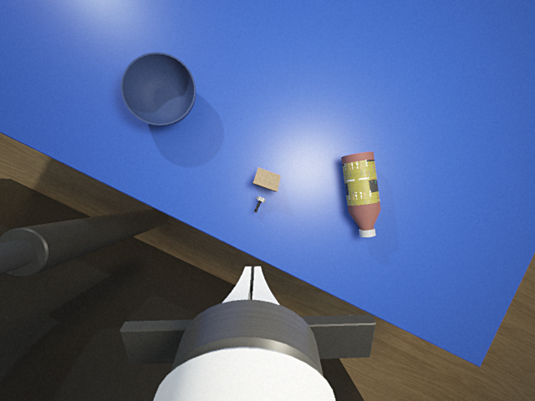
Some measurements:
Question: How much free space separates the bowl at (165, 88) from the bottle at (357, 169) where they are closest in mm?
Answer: 293 mm.

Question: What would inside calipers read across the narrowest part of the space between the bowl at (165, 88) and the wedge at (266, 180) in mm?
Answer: 162 mm.

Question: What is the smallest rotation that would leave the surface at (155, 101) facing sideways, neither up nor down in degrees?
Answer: 87 degrees.

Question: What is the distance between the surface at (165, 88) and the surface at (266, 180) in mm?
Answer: 261 mm.

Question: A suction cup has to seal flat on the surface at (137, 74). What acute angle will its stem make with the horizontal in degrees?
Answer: 24 degrees.

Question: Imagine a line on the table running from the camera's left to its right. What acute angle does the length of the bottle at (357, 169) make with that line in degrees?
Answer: 82 degrees.

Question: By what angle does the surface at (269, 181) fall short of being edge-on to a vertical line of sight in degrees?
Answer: 44 degrees.

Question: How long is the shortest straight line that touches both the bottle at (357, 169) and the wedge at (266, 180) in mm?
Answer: 123 mm.

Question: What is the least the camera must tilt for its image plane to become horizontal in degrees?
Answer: 6 degrees.

